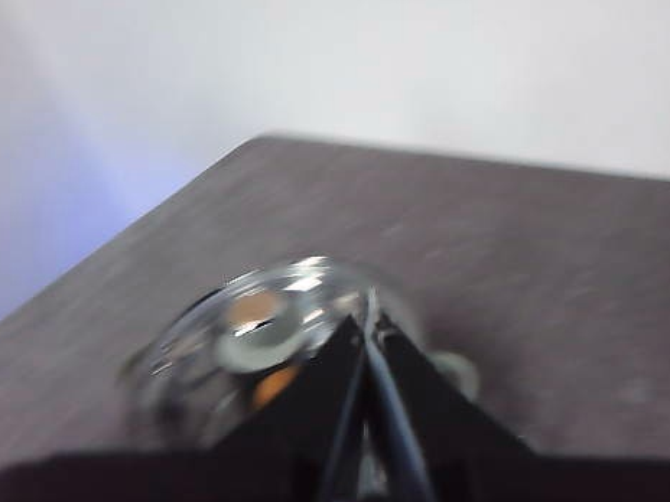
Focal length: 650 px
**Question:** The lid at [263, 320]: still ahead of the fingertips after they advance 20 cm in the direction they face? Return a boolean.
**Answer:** True

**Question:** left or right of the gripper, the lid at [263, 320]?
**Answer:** Left.

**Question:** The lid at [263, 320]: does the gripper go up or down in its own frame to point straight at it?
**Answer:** Down.

